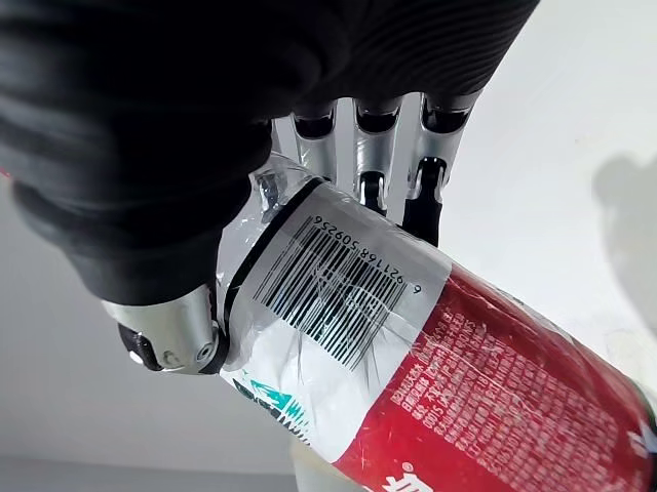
the bottle at pixel (411, 349) z distance from camera (centimeters): 8
direct distance pixel (594, 402)–the bottle at pixel (411, 349) (centimeters): 5
viewer distance to pixel (144, 272) (centimeters): 6
pixel (549, 148) farther than pixel (441, 417) by (centimeters): 14
camera depth of pixel (187, 356) (centimeters): 8
camera range to pixel (594, 402) (centimeters): 7
range to pixel (406, 87) (centimeters): 7
depth of pixel (502, 37) (centimeters): 6
